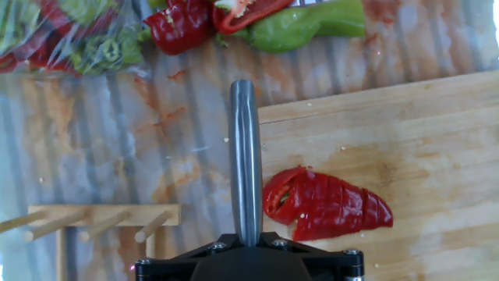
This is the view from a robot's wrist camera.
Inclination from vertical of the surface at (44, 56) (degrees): 54
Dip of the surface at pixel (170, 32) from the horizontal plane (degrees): 33
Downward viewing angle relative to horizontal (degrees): 88
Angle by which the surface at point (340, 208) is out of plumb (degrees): 85
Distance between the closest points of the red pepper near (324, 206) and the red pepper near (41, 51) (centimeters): 22.3
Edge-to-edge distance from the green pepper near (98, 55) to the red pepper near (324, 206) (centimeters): 18.7
